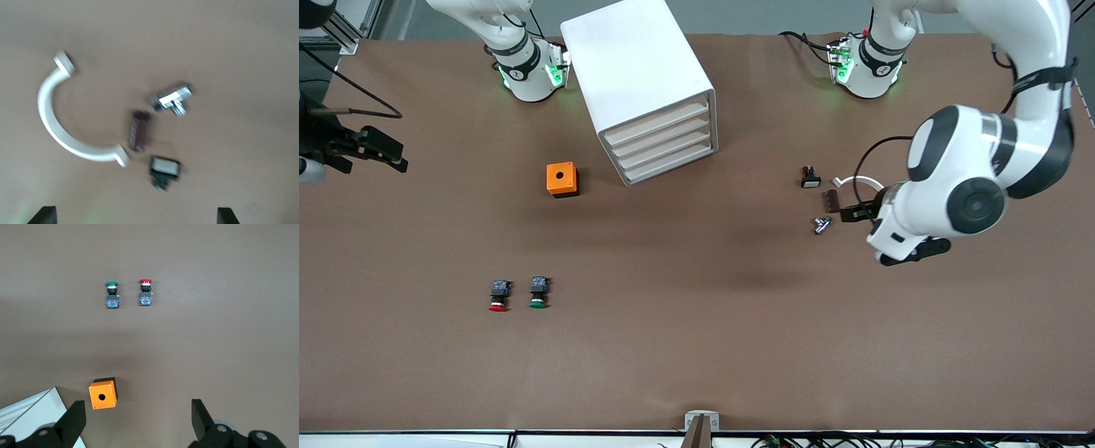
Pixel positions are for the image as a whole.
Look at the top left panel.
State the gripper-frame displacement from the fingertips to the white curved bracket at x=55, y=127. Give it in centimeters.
15.2 cm to the left, then 2.6 cm up, then 28.4 cm forward
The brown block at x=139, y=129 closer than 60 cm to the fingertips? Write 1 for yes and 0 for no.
1
